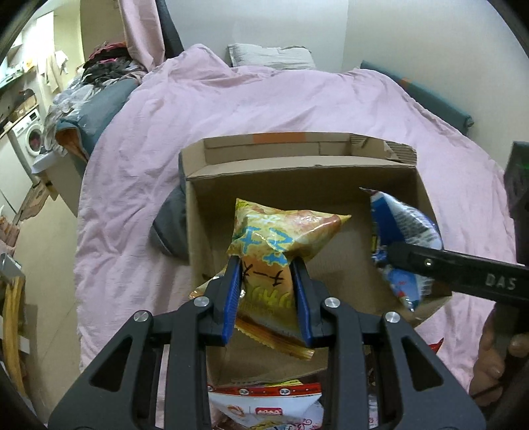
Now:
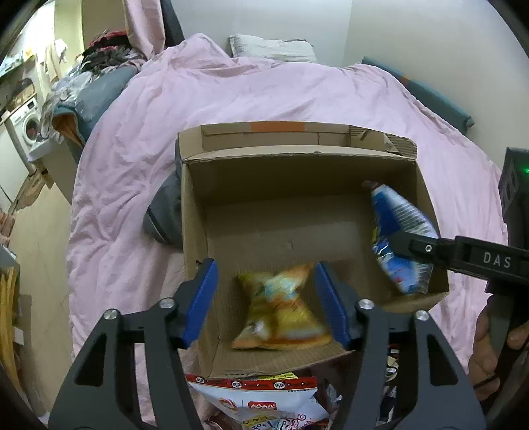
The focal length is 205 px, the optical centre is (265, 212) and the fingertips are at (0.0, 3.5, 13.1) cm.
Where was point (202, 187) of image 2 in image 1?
[206, 201]
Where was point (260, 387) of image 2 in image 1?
[267, 394]
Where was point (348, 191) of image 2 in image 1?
[349, 201]
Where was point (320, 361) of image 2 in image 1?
[325, 368]
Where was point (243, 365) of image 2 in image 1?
[249, 374]
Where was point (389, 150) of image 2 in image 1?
[390, 158]
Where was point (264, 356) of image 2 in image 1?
[270, 364]
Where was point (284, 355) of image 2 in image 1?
[289, 363]
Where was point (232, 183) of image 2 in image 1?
[235, 197]
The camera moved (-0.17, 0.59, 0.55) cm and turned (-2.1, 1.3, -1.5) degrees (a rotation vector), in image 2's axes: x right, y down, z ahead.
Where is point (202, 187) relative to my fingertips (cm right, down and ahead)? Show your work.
Match in image 1: (206, 201)
Lens distortion: small
Without the rotation = (206, 201) rotated by (2.1, -1.3, 1.5) degrees = (201, 192)
Shift in y = 192 - 187 = 5 px, too small to triangulate
Estimated depth ≈ 20.2 cm
Right of the camera ≈ -6.5 cm
Down from the camera ≈ -2.6 cm
From the fingertips = (right, down, depth) - fingertips = (-6.5, -2.6, 20.2) - (0.0, 3.5, 13.1) = (-6.5, -6.1, 7.1) cm
If I closed now, would that point be between the fingertips? no
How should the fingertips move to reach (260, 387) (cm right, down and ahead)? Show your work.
Match in image 1: (267, 394)
Lens distortion: too large to triangulate
Estimated depth ≈ 10.4 cm
Right of the camera ≈ -0.4 cm
Down from the camera ≈ 12.3 cm
From the fingertips = (right, down, depth) - fingertips = (-0.4, 12.3, 10.4) - (0.0, 3.5, 13.1) = (-0.4, 8.8, -2.7) cm
If I closed now, would that point be between the fingertips? no
